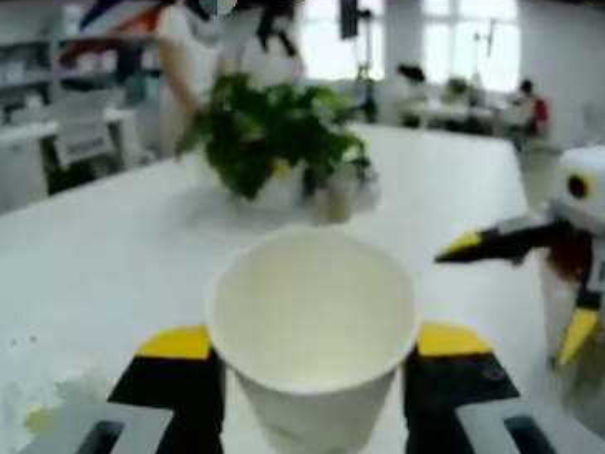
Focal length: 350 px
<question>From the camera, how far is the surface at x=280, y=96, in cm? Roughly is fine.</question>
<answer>Roughly 68 cm.</answer>
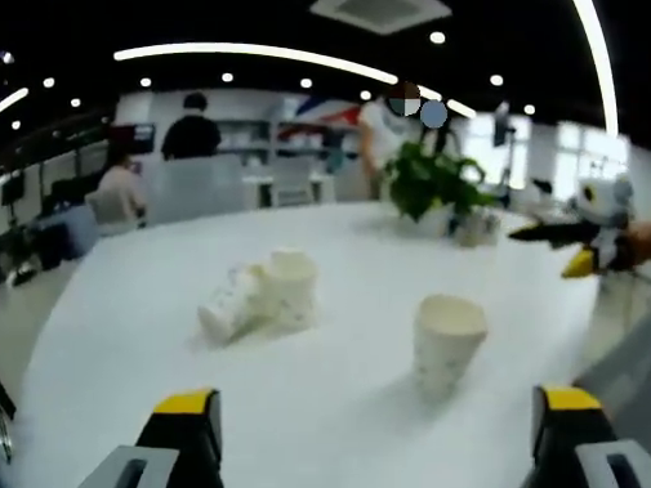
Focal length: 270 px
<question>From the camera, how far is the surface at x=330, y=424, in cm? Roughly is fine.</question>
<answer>Roughly 21 cm.</answer>
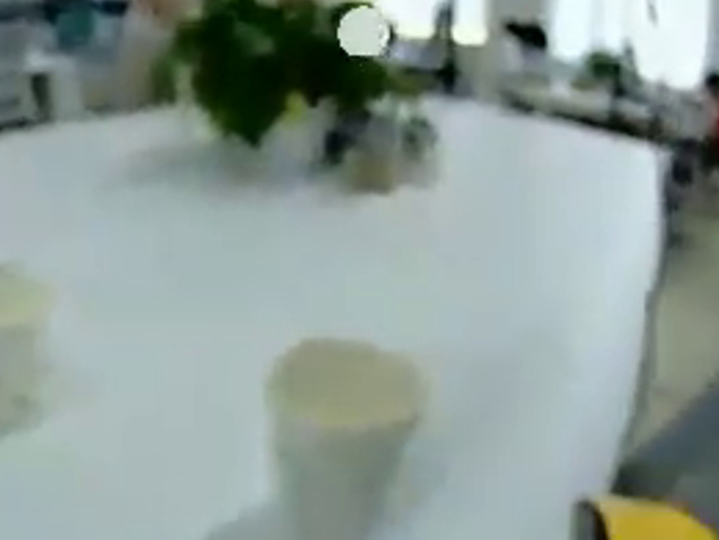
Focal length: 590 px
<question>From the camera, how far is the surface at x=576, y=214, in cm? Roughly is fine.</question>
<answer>Roughly 89 cm.</answer>
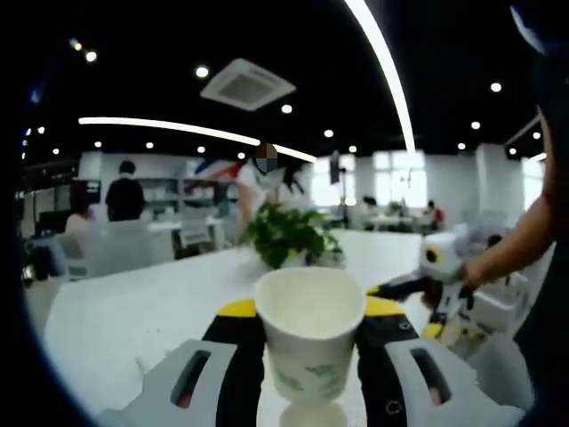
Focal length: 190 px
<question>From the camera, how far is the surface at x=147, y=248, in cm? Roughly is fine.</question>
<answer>Roughly 193 cm.</answer>
